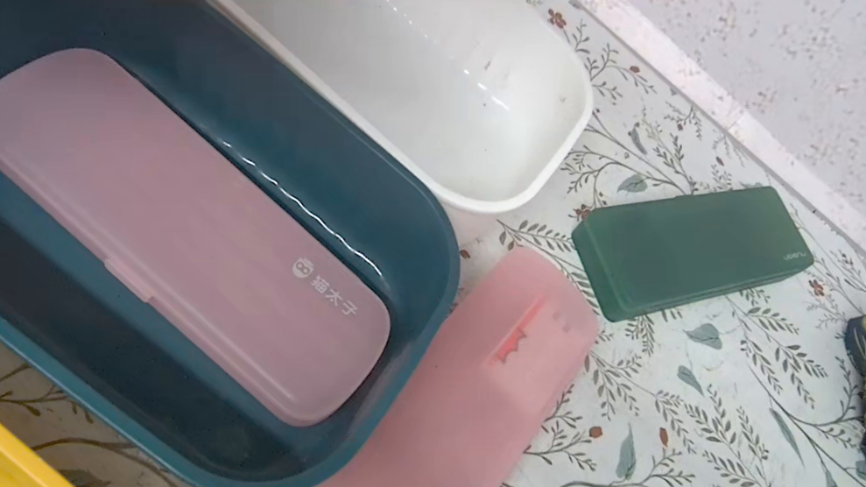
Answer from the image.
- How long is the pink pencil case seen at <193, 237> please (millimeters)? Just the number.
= 219
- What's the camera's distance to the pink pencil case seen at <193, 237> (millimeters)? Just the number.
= 282
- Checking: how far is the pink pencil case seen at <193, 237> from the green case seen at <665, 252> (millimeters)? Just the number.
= 300
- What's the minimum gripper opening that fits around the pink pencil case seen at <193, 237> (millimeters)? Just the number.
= 78
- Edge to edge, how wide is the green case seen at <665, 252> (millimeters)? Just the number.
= 72
